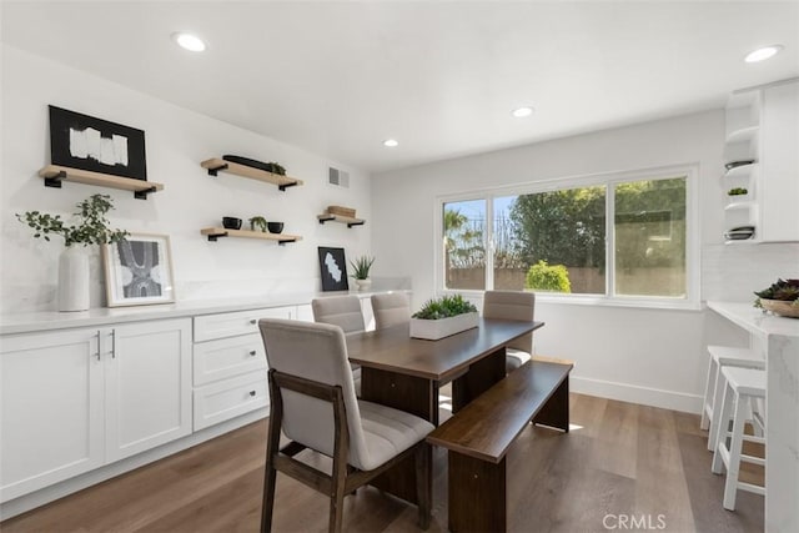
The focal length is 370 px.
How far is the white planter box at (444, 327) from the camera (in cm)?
217.2
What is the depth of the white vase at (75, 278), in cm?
210.0
